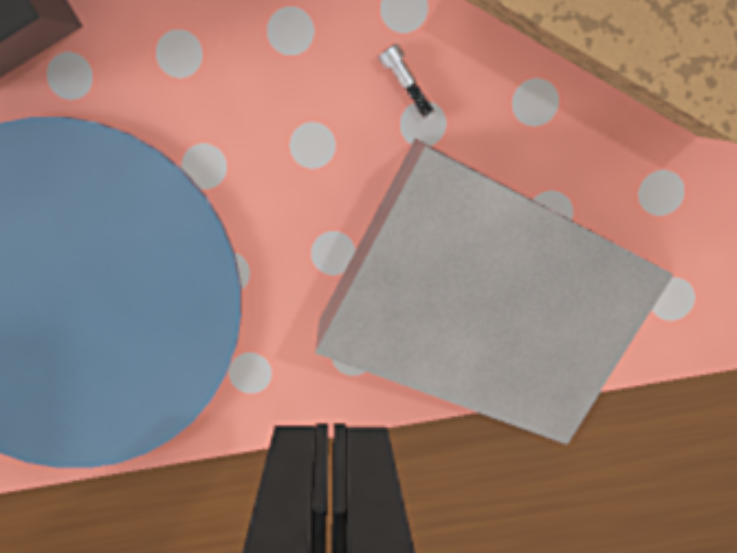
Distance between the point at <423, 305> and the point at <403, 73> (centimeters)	5.7
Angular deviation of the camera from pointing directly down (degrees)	13
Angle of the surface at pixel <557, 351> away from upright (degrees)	69
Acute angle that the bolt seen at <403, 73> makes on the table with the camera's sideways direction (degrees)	56
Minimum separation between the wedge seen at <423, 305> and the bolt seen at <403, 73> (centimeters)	0.5
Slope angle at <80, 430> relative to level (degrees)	0
